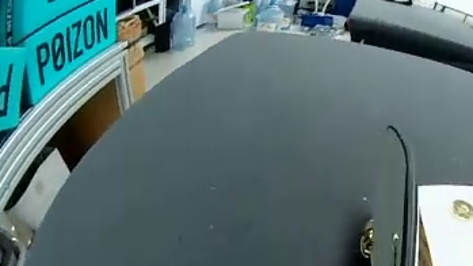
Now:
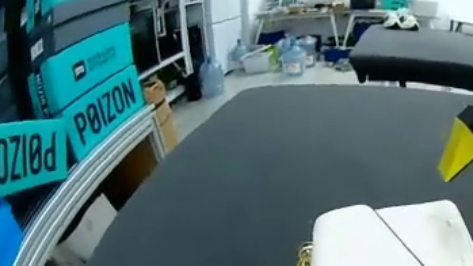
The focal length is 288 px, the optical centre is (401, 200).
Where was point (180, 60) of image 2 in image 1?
[155, 7]
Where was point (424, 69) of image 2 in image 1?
[426, 45]
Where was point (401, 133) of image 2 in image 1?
[436, 106]
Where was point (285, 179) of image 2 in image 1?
[312, 140]
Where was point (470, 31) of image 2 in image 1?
[453, 17]
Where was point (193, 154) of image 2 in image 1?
[177, 95]
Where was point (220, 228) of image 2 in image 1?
[226, 202]
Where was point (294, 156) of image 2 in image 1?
[318, 113]
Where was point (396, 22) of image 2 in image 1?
out of view
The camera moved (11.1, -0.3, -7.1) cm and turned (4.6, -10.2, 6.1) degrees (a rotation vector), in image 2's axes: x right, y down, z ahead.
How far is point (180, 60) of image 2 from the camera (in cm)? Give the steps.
In image 1: (155, 7)
Lens distortion: too large to triangulate
Depth by eye: about 269.8 cm
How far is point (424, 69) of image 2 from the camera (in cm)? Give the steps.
In image 1: (426, 45)
Lens distortion: too large to triangulate
Depth by eye: about 100.3 cm
